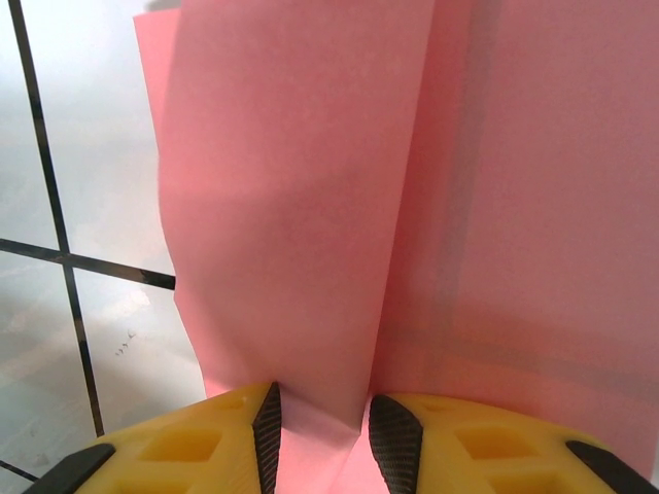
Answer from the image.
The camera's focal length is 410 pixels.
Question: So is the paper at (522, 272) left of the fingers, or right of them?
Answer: right

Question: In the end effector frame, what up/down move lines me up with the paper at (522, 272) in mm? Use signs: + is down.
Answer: -43

